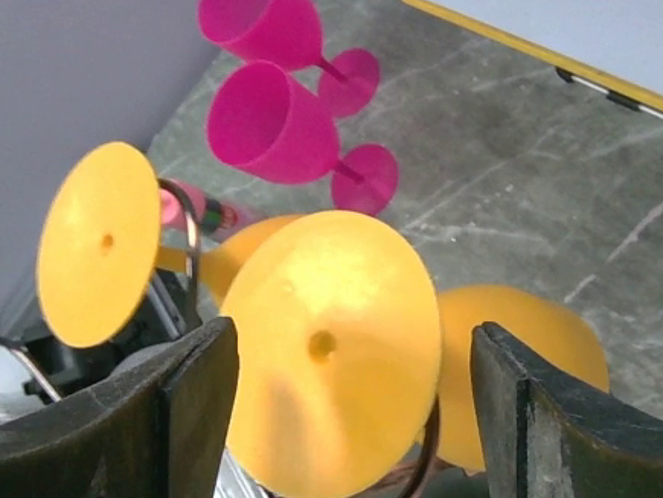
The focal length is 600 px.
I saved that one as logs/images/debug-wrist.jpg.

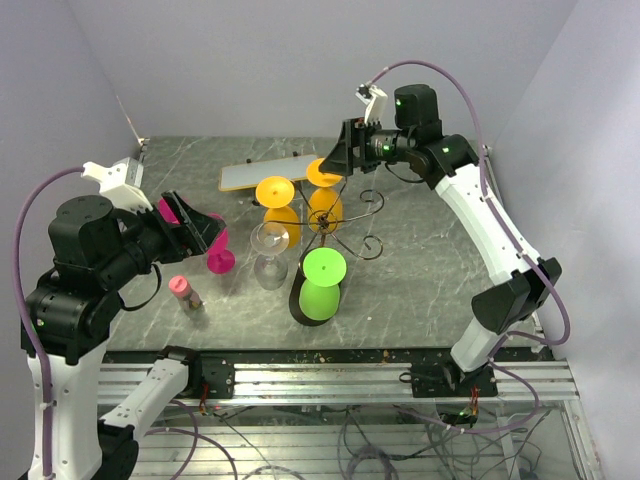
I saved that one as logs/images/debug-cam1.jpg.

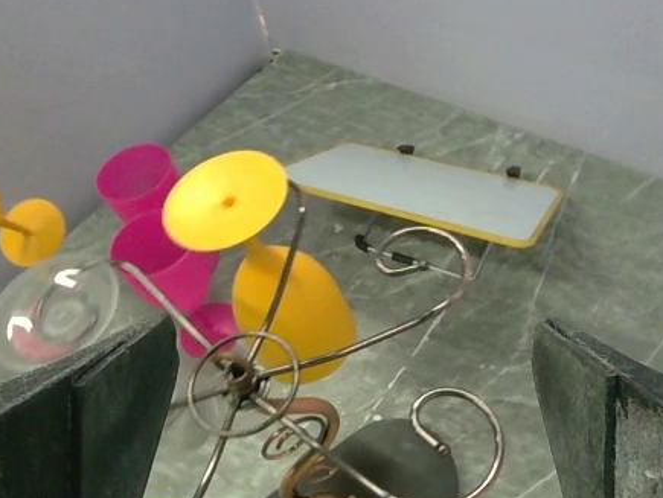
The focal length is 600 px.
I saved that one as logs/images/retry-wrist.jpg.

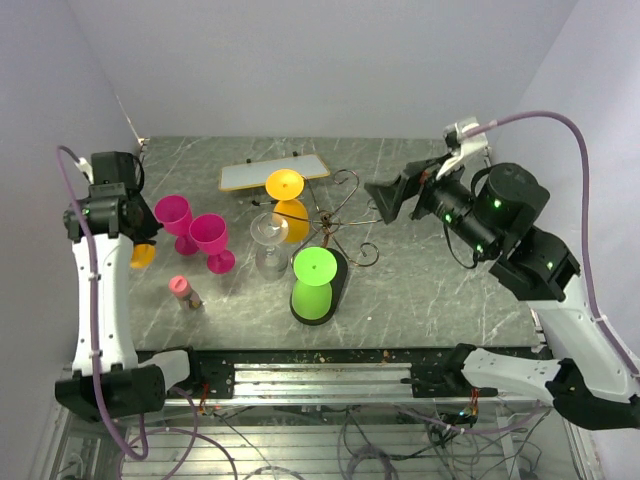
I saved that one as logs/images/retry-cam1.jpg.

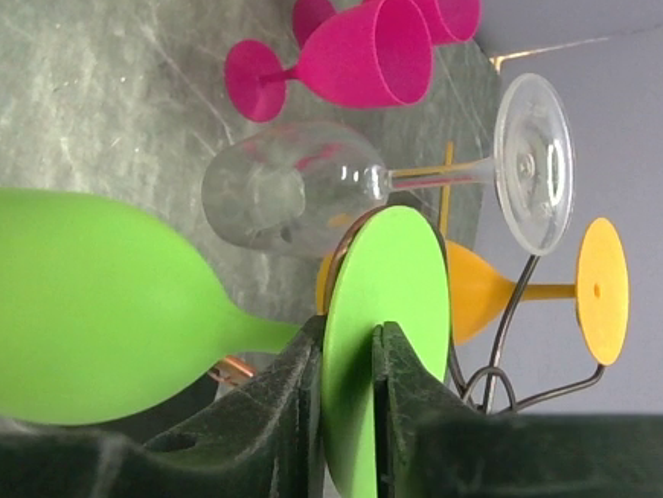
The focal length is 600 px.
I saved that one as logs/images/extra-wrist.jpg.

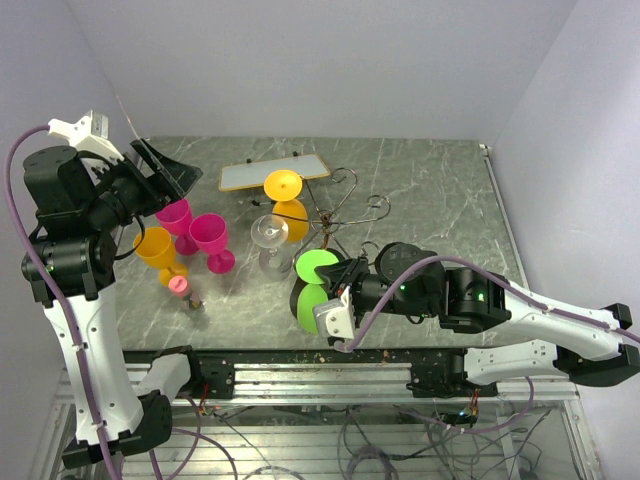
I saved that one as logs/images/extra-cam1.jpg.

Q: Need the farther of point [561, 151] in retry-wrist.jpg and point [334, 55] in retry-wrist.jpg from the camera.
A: point [334, 55] in retry-wrist.jpg
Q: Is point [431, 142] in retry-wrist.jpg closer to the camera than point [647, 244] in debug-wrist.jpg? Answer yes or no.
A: No
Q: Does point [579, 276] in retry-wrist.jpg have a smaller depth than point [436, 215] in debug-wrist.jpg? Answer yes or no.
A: No
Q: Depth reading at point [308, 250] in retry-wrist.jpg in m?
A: 0.755
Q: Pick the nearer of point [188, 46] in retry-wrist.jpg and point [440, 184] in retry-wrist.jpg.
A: point [440, 184] in retry-wrist.jpg
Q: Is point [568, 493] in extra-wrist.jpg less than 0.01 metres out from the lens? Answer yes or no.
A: No
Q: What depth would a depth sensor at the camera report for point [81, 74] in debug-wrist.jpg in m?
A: 0.702
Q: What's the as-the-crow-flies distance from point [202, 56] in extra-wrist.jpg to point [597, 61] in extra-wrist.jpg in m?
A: 0.625
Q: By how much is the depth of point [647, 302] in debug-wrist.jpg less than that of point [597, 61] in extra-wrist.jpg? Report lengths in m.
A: 0.454
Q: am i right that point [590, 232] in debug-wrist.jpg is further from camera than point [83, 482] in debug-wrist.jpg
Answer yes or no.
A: Yes
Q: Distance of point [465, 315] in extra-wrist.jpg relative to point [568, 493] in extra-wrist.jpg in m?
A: 0.310
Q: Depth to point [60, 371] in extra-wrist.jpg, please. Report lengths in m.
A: 0.169
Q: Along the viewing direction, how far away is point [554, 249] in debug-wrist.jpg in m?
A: 0.460
